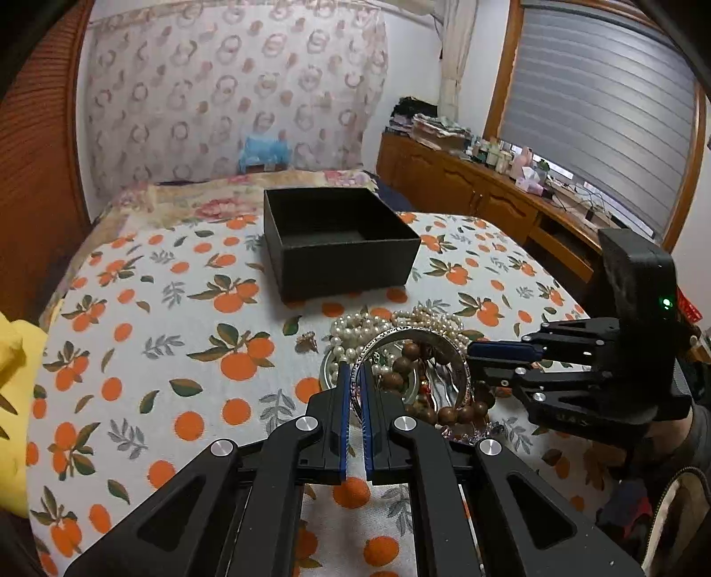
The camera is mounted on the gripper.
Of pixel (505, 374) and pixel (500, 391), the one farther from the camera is pixel (500, 391).
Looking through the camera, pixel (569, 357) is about 15.9 cm away.
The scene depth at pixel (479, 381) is 17.7 cm.
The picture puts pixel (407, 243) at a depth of 24.0 cm.
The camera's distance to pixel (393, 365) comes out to 18.6 cm.
